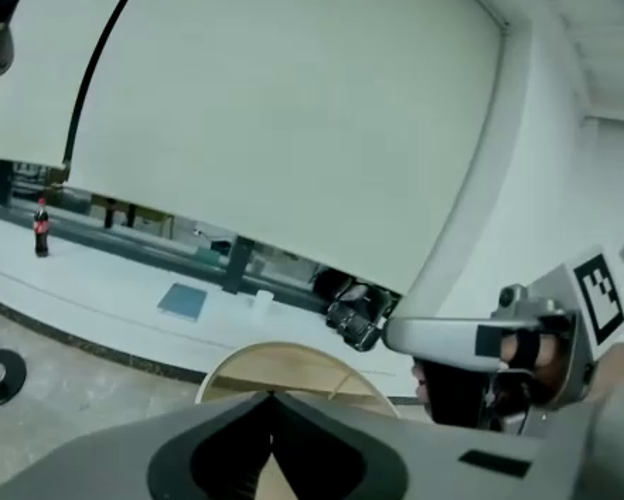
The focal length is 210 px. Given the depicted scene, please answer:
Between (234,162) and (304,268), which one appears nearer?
(234,162)

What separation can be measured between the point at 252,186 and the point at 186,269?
49.7 centimetres

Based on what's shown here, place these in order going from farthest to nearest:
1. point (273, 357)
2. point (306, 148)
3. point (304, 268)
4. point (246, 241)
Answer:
1. point (304, 268)
2. point (246, 241)
3. point (306, 148)
4. point (273, 357)

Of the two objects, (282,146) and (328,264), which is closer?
(282,146)

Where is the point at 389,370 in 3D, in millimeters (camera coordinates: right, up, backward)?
(454, -642, -1060)

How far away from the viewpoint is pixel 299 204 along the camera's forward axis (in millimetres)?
844

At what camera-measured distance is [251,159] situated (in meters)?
0.746

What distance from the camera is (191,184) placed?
0.706 meters

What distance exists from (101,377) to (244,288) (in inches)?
30.24

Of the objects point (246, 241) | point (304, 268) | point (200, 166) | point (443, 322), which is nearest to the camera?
point (443, 322)

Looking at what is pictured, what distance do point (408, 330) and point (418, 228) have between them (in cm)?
102.3

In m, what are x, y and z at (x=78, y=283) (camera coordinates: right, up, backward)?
(-0.868, -0.089, -0.512)

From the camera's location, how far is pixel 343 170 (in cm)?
85.5

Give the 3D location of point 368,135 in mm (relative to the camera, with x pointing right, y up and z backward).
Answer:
(234, 460, -842)

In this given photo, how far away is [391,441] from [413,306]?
1209 millimetres

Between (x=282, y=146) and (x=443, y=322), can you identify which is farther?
(x=282, y=146)

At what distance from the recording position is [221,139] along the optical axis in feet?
2.286

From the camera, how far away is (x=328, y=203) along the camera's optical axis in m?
0.877

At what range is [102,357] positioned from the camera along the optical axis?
573mm

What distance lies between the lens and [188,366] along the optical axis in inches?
27.77

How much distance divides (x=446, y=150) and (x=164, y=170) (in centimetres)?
121.7

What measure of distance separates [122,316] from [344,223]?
0.958 m

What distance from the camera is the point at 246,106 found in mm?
691
